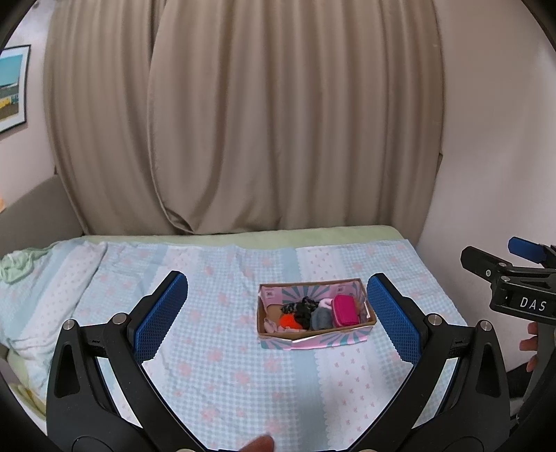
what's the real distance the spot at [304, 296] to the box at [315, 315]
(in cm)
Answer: Roughly 9.0 centimetres
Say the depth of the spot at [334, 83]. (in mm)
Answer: Roughly 748 millimetres
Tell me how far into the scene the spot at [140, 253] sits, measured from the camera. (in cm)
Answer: Roughly 84.5 centimetres
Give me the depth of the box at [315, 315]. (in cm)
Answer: Roughly 55.2 centimetres
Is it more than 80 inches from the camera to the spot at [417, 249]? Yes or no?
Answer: No
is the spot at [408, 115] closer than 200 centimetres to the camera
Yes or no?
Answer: Yes
